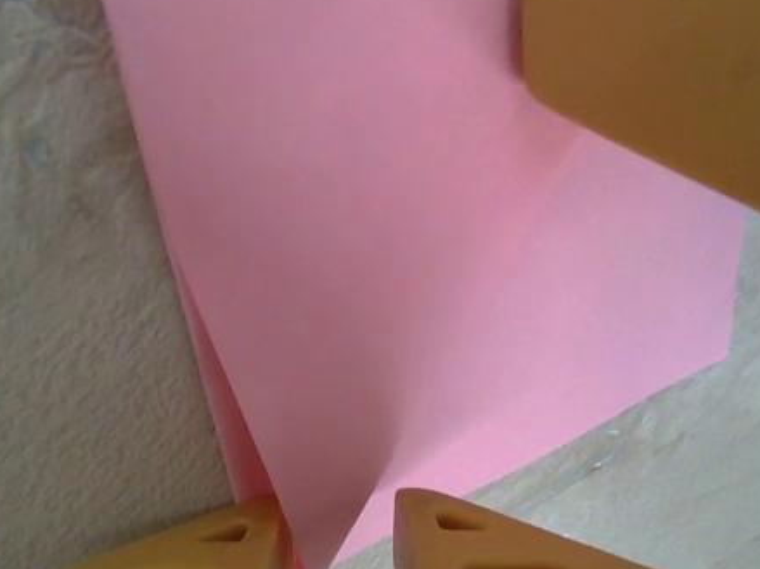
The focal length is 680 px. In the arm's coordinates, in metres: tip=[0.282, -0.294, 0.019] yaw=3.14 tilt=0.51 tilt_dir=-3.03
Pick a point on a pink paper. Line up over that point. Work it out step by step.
Pink paper: pixel (435, 279)
Where the gripper would land: (330, 512)
Offset right in the image: about 0.016 m
Offset up in the image: about 0.033 m
Image right, in the arm's axes = (cos(yaw), sin(yaw)) = (cos(3.14), sin(3.14)) = (-1.000, 0.002)
Image up, in the arm's axes = (-sin(yaw), cos(yaw)) = (-0.002, -1.000)
Move = offset right * image right + offset up * image up = 0.016 * (-1.000, 0.002) + 0.033 * (-0.002, -1.000) = (-0.016, -0.033) m
Target = tip + move = (0.282, -0.294) + (-0.016, -0.033) = (0.266, -0.327) m
Distance to move = sqrt((-0.016)^2 + (-0.033)^2) = 0.037 m
Already lined up (within 0.02 m)? 0.037 >= 0.02, so no
